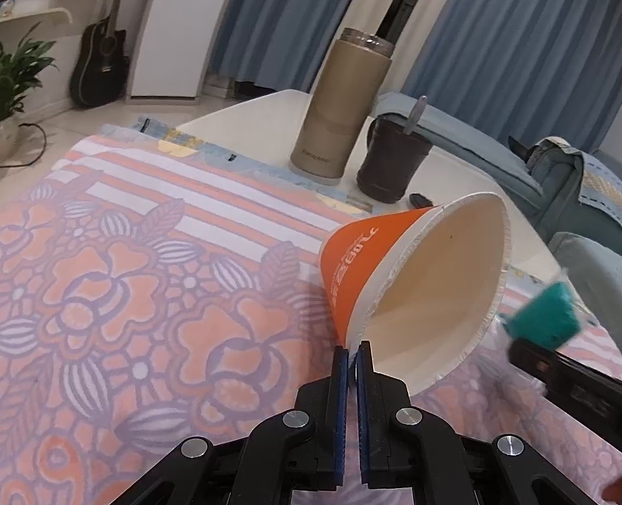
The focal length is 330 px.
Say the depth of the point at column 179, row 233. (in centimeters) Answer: 23 centimetres
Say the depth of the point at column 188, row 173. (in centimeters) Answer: 30 centimetres
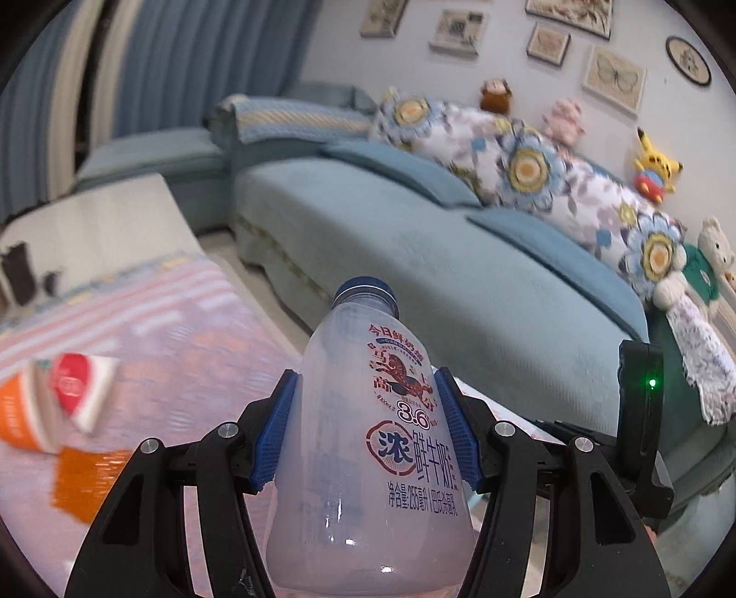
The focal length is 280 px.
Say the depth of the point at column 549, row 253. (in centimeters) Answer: 67 centimetres
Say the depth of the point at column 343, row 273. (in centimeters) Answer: 67 centimetres
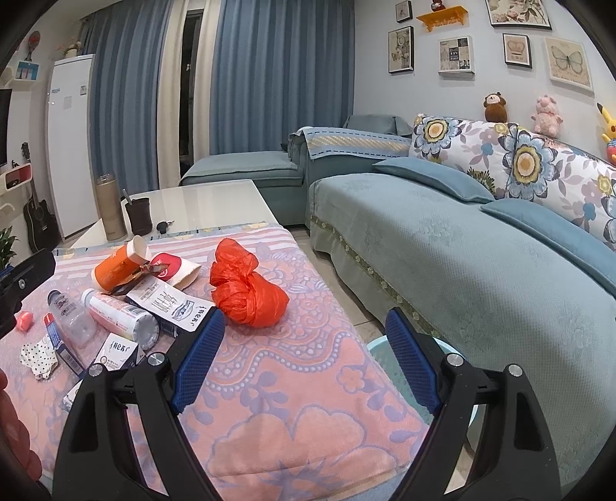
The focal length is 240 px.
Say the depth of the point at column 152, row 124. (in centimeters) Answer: 167 centimetres
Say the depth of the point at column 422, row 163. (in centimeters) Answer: 100 centimetres
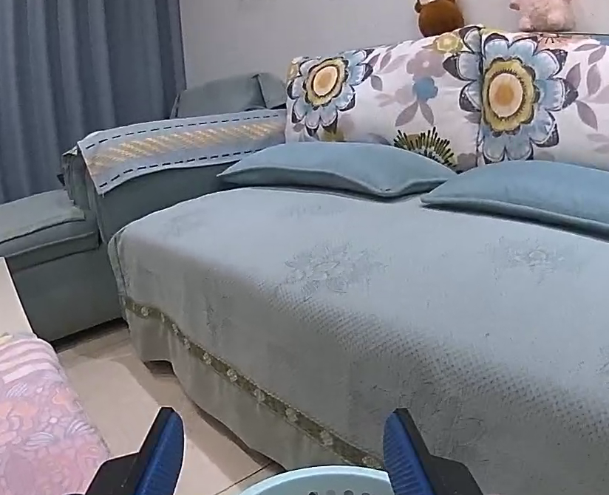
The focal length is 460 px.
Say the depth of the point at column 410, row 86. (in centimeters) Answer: 107 centimetres
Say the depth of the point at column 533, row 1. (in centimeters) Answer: 95 centimetres
